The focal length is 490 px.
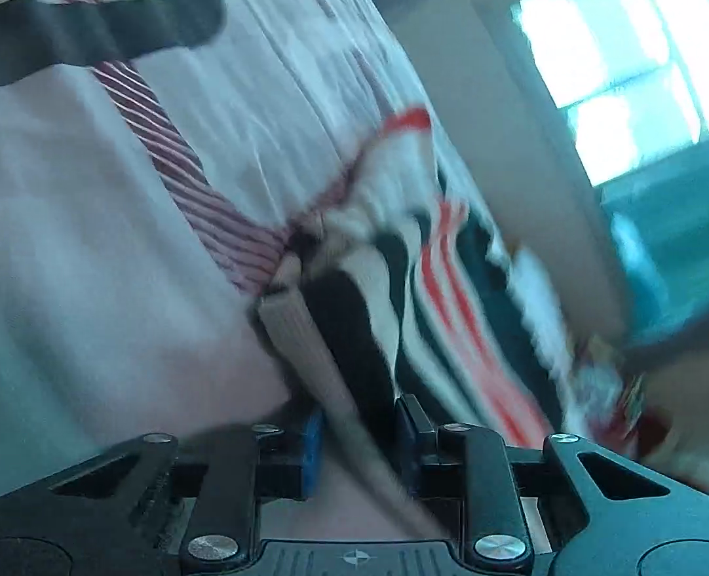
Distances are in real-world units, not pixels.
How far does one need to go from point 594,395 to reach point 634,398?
0.260 m

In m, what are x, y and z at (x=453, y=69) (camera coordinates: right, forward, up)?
(0.376, 1.702, 0.830)

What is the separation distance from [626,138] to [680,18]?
59.7 centimetres

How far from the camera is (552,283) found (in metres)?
2.036

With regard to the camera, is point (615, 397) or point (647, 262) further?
point (647, 262)

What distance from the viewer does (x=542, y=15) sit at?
1609 mm

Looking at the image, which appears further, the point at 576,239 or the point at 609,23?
the point at 576,239

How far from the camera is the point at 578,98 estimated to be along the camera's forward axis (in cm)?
175.0

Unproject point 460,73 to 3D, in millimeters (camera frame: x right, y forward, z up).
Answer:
(404, 1701, 818)

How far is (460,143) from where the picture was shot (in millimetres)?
1830

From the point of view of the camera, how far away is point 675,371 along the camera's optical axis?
2.007 meters

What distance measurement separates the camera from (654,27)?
4.839 ft

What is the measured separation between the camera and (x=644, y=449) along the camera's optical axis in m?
1.934

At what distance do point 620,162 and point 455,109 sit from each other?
2.498 ft

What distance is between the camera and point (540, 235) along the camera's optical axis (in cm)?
195.6

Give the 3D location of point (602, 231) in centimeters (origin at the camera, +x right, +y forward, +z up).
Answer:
(106.2, 189.4, 24.1)

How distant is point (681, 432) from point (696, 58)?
5.634 ft

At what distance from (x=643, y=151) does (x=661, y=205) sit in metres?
0.291

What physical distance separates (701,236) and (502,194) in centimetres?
103.3

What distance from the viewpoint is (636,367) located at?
2.062 meters
